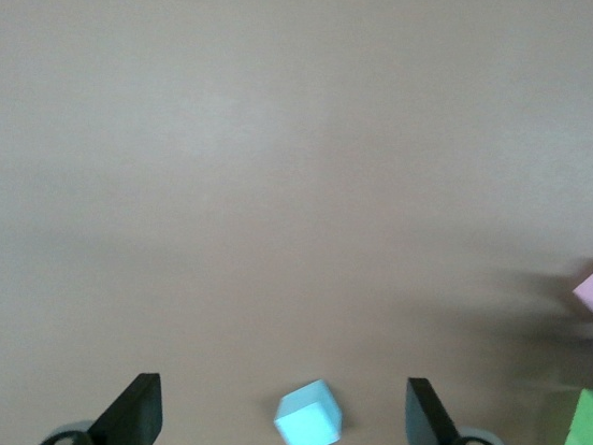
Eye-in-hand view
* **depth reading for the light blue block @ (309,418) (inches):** 19.8
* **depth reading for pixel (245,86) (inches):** 20.8
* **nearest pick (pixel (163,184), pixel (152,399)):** pixel (152,399)
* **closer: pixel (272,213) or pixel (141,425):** pixel (141,425)
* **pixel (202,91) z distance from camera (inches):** 21.1
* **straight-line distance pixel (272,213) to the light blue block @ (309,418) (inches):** 10.3
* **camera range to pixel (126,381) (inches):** 23.7
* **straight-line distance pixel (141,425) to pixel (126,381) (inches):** 21.0
